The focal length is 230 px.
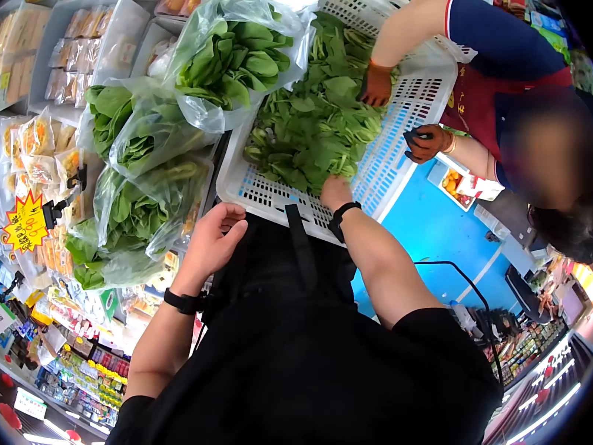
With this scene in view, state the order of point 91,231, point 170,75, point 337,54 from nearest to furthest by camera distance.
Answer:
point 170,75 < point 91,231 < point 337,54

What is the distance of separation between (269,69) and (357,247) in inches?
14.59

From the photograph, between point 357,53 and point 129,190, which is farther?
point 357,53

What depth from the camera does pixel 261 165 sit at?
0.75 m

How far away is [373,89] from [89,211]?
79.0 centimetres

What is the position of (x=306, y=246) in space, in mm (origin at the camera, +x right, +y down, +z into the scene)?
(21, 49, 469)

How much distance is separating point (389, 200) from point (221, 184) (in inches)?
16.20

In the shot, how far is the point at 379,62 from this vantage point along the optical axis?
1.323ft

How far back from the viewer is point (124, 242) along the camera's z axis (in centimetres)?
42.1

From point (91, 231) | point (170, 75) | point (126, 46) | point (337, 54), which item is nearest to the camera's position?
point (170, 75)

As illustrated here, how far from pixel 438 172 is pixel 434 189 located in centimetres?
18.9

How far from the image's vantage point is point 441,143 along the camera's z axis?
0.42 meters

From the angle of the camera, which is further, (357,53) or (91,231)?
(357,53)

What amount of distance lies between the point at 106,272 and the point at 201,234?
287 mm

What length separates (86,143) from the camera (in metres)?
0.29

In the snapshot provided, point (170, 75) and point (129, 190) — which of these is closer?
point (170, 75)

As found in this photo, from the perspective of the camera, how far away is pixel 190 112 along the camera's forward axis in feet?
0.80

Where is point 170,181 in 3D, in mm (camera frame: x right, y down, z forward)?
(-256, -82, 407)

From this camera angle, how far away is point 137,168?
0.969 ft

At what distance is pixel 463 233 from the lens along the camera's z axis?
1886 mm

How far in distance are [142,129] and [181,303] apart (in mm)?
292

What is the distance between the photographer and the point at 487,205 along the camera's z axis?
1518 millimetres

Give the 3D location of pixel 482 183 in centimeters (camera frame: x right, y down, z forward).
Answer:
(138.6, -26.1, 123.8)
